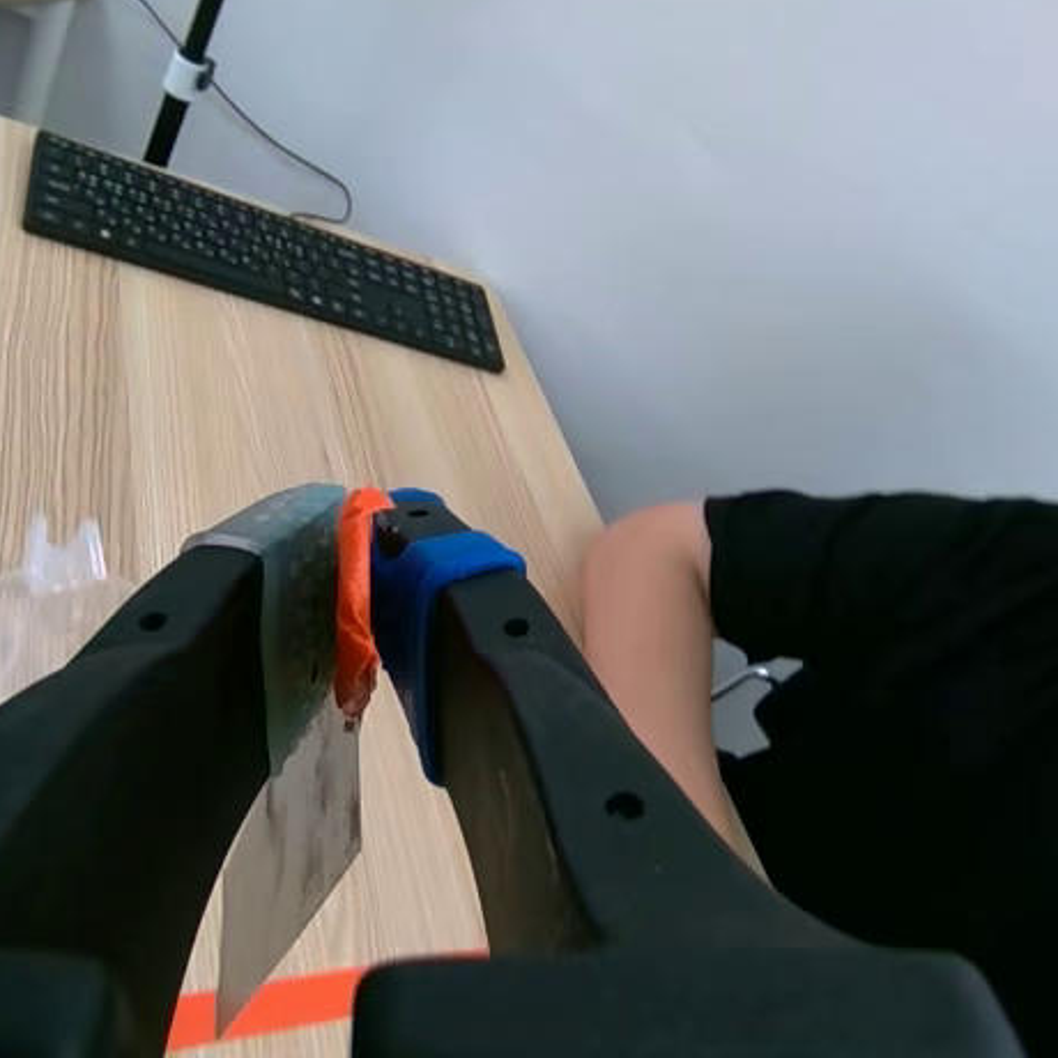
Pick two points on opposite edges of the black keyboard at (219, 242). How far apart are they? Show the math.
Physical size ≈ 40.9 cm
Edge pixels: (30, 179), (495, 334)
Size in the image = √((495 - 30)² + (334 - 179)²) = 490 px
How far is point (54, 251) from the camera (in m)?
0.64
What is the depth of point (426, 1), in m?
0.83
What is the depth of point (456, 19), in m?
0.82
